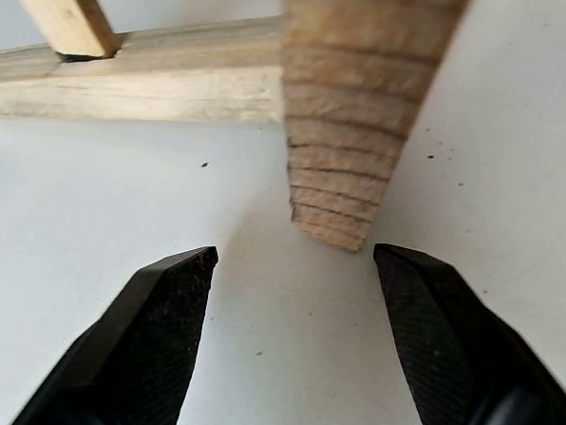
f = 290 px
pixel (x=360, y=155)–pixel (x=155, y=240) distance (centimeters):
9
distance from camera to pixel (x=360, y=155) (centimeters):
7
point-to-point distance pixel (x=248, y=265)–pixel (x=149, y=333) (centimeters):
5
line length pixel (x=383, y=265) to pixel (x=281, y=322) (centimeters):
4
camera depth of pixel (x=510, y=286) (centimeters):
9
